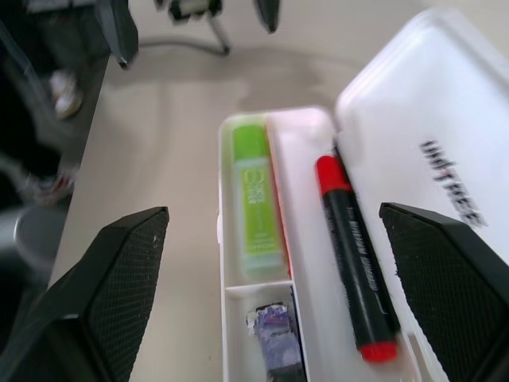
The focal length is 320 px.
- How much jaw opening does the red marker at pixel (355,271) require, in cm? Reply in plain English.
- 2.2 centimeters or so.
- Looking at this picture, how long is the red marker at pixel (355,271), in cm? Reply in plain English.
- Probably 13.1 centimeters.
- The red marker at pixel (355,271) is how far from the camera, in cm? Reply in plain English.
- Looks like 17.1 centimeters.
